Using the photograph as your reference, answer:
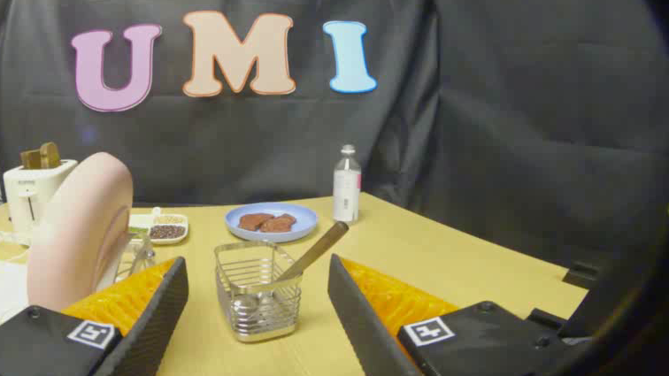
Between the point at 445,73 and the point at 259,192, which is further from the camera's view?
the point at 445,73

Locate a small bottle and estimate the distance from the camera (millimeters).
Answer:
(346,185), 677 millimeters

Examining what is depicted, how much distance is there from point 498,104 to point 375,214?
66.5cm

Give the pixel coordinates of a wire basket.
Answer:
[257,289]

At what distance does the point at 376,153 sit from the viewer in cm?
108.7

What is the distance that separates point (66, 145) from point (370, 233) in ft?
2.97

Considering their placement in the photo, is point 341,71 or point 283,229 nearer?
point 283,229

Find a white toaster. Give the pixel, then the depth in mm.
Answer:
[34,192], 279 mm

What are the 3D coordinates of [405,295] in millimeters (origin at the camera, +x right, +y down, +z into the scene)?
(32, 52, 112)

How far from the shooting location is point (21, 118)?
18.27 inches

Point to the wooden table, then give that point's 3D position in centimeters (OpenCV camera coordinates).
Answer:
(472, 263), at (25.2, 15.8, 46.2)

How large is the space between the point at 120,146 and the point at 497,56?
136.0 centimetres

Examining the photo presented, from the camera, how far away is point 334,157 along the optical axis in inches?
39.74

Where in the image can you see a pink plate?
(82, 232)

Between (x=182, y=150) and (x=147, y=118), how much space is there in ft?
0.52

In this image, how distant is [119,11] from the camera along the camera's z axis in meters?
0.53

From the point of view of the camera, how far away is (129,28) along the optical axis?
56.6 centimetres

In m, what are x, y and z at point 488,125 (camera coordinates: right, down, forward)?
(0.598, -0.240, 0.969)

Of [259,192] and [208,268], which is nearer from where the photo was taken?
[208,268]

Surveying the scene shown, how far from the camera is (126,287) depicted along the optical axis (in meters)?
0.09

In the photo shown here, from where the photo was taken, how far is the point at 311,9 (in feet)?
2.76

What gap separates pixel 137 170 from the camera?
2.391ft

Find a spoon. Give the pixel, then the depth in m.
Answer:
[312,252], 0.255 m
